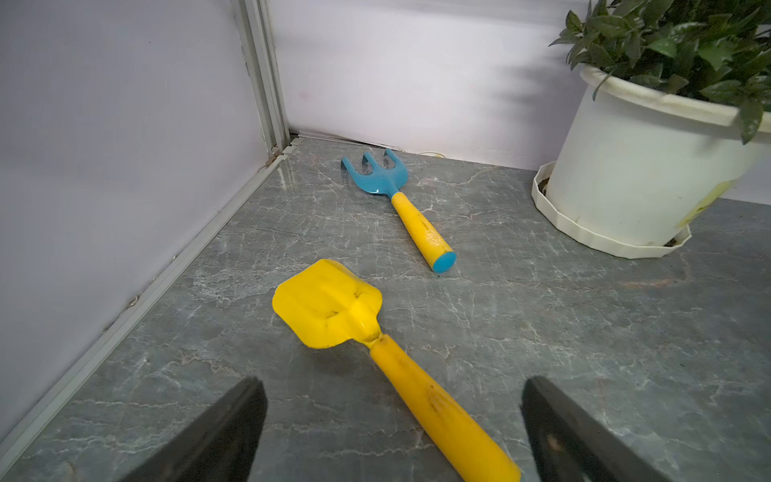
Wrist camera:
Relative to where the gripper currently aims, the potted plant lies 216 mm to the right and 62 mm up.
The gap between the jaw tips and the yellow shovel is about 114 mm.
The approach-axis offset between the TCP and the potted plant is 156 mm.
